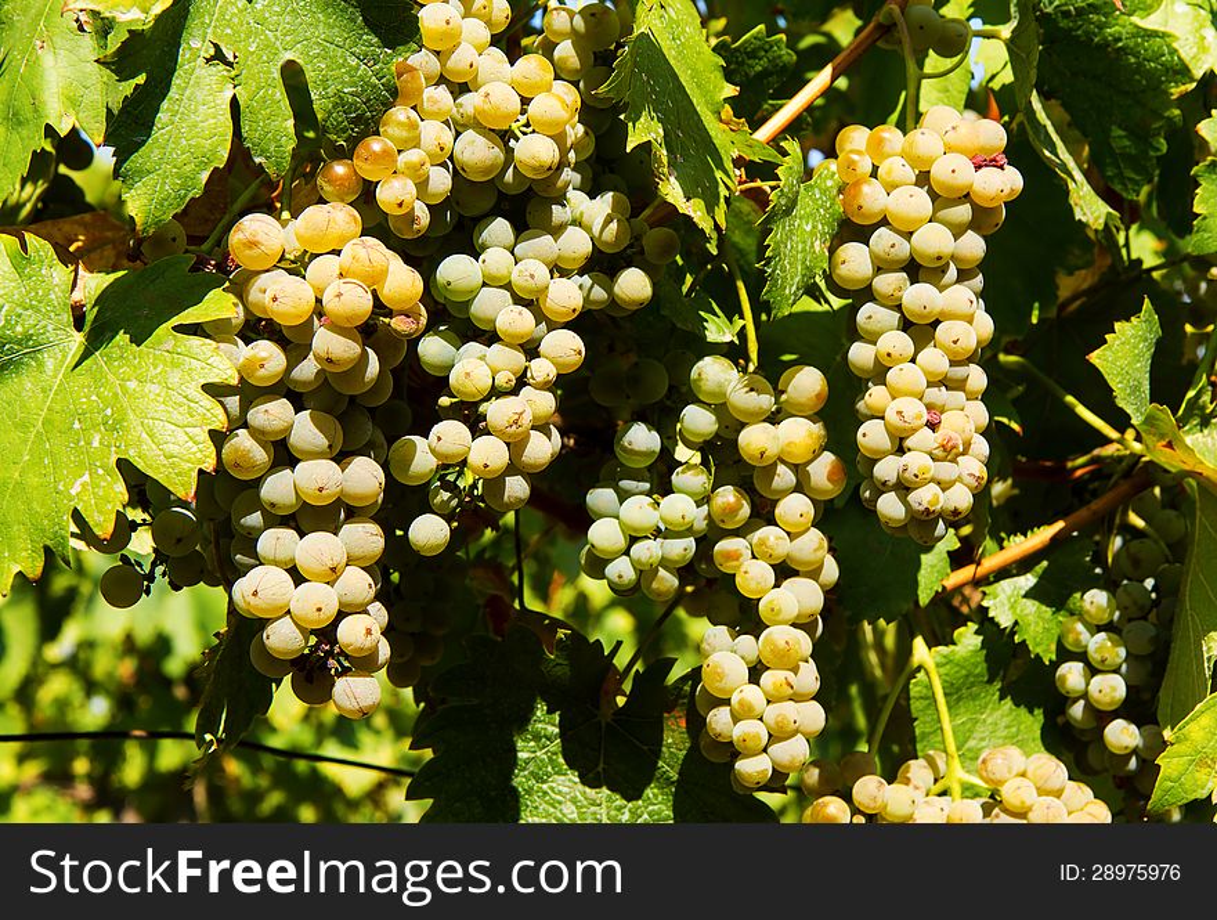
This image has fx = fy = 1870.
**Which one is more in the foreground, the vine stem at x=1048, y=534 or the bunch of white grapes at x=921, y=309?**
The bunch of white grapes

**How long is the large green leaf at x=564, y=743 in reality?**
14.0 centimeters

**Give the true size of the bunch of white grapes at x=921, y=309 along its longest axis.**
15.2 centimeters

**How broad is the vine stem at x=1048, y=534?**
0.8 centimeters

